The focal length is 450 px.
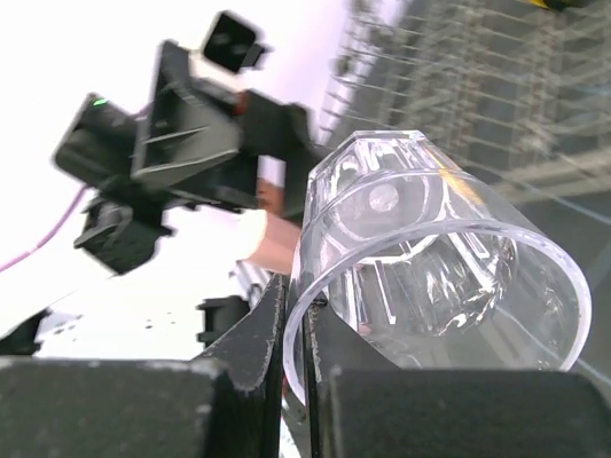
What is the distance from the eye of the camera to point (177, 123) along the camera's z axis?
0.29m

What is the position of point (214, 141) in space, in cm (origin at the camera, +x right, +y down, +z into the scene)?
(-5.3, -5.1, 26.0)

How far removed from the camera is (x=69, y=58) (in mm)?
680

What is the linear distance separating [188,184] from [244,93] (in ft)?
0.33

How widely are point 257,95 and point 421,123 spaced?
322 mm

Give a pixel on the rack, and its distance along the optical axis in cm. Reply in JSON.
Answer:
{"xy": [508, 84], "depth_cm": 51.6}

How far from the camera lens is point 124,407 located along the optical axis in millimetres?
32

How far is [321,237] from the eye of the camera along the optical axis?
0.12m

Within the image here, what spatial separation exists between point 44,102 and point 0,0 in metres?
0.14

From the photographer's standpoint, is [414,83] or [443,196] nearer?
[443,196]

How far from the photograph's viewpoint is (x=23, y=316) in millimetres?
470

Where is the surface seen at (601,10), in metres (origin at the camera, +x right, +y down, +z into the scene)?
(0.299, -0.221, 0.452)

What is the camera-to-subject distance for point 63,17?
2.153ft

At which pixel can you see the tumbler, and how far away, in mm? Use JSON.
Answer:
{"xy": [439, 244], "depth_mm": 165}

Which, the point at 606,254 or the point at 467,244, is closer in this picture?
the point at 467,244

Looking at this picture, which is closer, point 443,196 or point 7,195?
point 443,196

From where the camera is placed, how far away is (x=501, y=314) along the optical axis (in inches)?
5.65

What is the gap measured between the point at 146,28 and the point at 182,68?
479 millimetres

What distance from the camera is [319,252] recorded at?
11.7 cm
